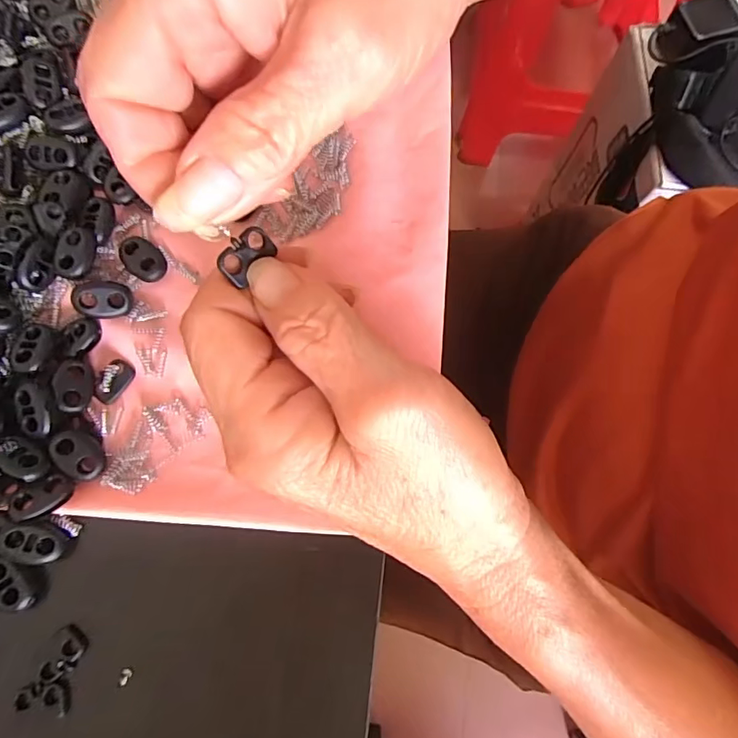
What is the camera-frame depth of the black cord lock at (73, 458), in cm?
18.4
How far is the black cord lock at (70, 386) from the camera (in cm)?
19.2
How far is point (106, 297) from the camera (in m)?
0.196
